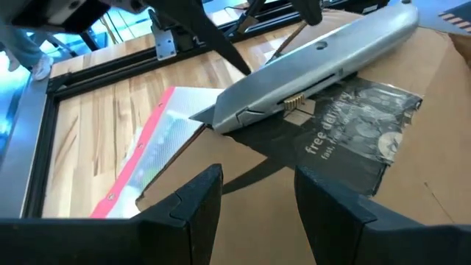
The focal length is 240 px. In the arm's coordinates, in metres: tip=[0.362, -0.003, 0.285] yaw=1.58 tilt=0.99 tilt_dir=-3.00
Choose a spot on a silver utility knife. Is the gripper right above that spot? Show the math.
Silver utility knife: pixel (316, 62)
Where the gripper would land: (263, 189)
Gap right in the picture ≈ 0.039 m
Gap up in the picture ≈ 0.070 m
Picture right, in the arm's axes = (cos(yaw), sin(yaw)) = (cos(1.58), sin(1.58)) = (-0.009, 1.000)
Picture up, in the arm's axes = (-sin(yaw), cos(yaw)) = (-1.000, -0.009)
Move = gap right * picture right + gap up * picture up = 0.039 * (-0.009, 1.000) + 0.070 * (-1.000, -0.009) = (-0.070, 0.038) m
New position = tip + move = (0.362, -0.003) + (-0.070, 0.038) = (0.292, 0.035) m
Distance to move = sqrt((-0.070)^2 + 0.038^2) = 0.080 m
Lined up (within 0.02 m)? 0.080 >= 0.02, so no
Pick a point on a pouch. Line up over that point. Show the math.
Pouch: pixel (159, 143)
Where the gripper would land: (263, 189)
Gap right in the picture ≈ -0.218 m
Gap up in the picture ≈ 0.211 m
Picture right, in the arm's axes = (cos(yaw), sin(yaw)) = (cos(1.58), sin(1.58)) = (-0.009, 1.000)
Picture up, in the arm's axes = (-sin(yaw), cos(yaw)) = (-1.000, -0.009)
Move = gap right * picture right + gap up * picture up = -0.218 * (-0.009, 1.000) + 0.211 * (-1.000, -0.009) = (-0.209, -0.220) m
New position = tip + move = (0.362, -0.003) + (-0.209, -0.220) = (0.153, -0.223) m
Distance to move = sqrt((-0.209)^2 + (-0.220)^2) = 0.303 m
Already lined up (within 0.02 m)? 0.303 >= 0.02, so no
